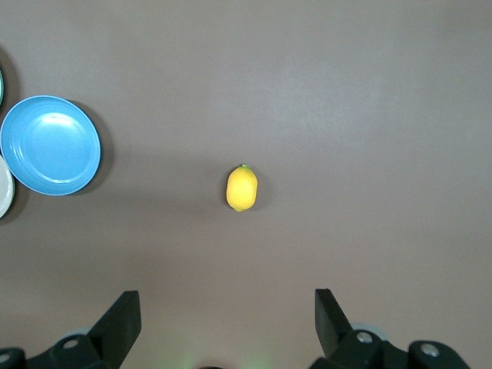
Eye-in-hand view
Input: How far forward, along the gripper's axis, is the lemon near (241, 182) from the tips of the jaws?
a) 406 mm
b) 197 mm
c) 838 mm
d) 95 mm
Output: a) 406 mm
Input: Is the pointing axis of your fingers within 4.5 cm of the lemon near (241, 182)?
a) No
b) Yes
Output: b) Yes
